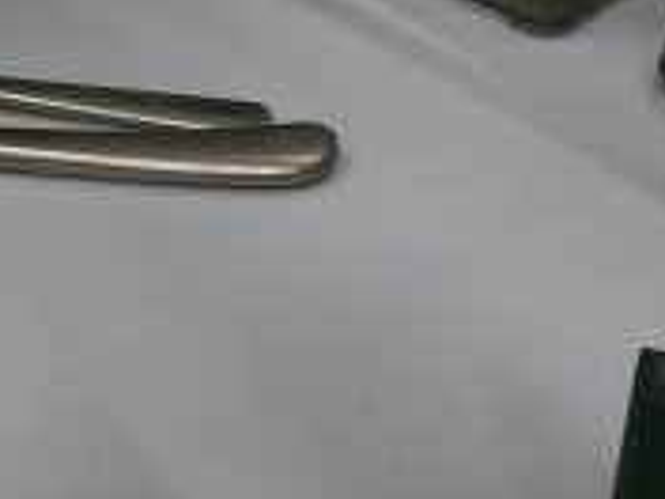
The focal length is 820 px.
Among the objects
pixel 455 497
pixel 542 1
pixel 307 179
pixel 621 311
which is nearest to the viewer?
pixel 455 497

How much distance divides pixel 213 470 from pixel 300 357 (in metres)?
0.03

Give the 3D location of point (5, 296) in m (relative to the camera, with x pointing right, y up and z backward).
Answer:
(-0.067, -0.009, -0.161)

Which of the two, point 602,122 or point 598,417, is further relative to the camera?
point 602,122

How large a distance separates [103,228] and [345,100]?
2.73 inches

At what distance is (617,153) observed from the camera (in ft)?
0.64

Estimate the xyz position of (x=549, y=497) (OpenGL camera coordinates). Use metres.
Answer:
(0.034, -0.040, -0.134)

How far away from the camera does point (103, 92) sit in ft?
0.67

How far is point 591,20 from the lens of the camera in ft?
0.77

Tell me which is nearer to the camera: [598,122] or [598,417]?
[598,417]

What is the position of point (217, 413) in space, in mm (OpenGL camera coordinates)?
(-21, -29, -143)

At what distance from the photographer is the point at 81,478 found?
133 mm

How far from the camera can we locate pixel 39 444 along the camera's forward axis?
0.449 feet

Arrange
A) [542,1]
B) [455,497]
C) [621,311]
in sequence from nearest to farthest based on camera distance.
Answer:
[455,497], [621,311], [542,1]

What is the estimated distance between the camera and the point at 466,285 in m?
0.17

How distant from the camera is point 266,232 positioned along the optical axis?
6.92 inches

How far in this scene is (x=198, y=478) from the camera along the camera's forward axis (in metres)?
0.13

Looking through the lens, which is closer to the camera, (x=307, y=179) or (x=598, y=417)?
(x=598, y=417)

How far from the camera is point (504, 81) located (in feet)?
0.70

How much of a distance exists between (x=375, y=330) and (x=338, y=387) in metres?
0.01

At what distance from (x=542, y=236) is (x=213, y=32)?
0.357 feet

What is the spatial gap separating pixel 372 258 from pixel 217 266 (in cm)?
3.2
